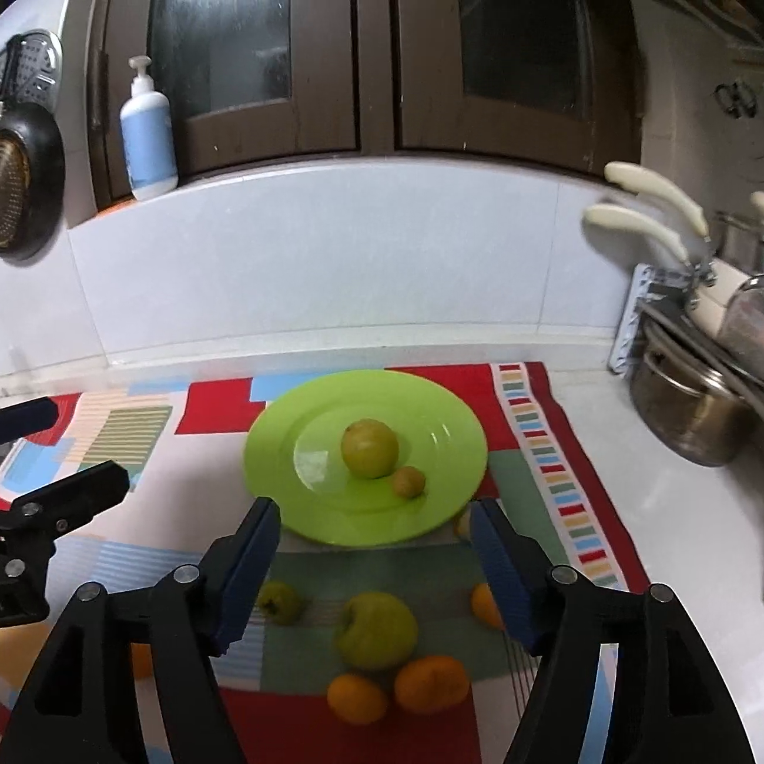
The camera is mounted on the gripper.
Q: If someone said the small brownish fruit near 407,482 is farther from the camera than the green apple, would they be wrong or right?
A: Right.
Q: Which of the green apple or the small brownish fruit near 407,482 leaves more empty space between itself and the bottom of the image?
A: The small brownish fruit.
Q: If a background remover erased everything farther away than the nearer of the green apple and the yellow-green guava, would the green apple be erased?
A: No.
